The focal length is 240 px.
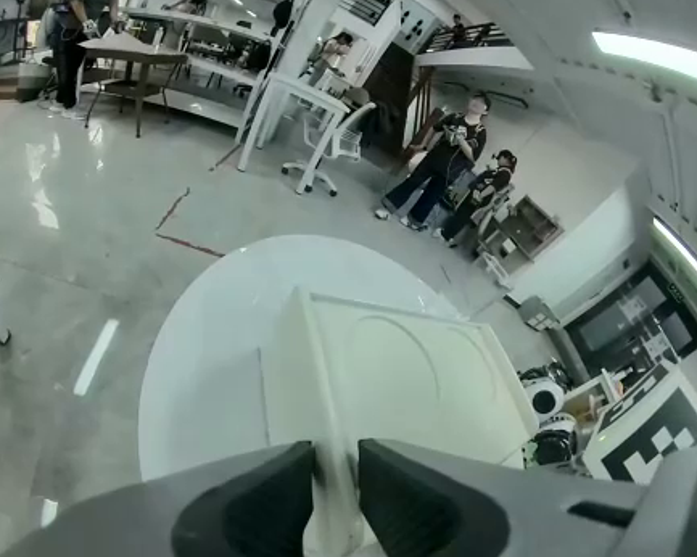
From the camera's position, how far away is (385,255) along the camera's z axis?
208.7 cm

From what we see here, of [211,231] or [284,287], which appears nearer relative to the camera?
[284,287]

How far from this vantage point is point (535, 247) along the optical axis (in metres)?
3.12

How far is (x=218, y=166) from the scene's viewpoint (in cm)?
166.8

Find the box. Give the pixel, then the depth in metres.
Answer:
(409, 382), 0.134 metres

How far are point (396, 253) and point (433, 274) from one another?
0.49 m

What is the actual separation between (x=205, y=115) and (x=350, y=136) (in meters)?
1.42

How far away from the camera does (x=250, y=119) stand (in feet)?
7.59

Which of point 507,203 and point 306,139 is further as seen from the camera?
point 507,203

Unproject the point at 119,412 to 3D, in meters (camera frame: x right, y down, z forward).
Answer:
(-0.680, 0.372, 0.473)

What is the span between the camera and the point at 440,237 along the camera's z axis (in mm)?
3503

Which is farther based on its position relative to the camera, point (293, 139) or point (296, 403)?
point (293, 139)

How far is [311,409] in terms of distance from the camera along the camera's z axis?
104mm

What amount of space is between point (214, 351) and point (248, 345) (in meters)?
0.03

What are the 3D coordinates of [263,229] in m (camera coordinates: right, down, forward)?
(-0.509, -0.307, 1.430)

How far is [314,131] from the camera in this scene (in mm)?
1905

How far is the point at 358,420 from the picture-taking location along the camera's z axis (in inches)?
4.20

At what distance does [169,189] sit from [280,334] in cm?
160.1
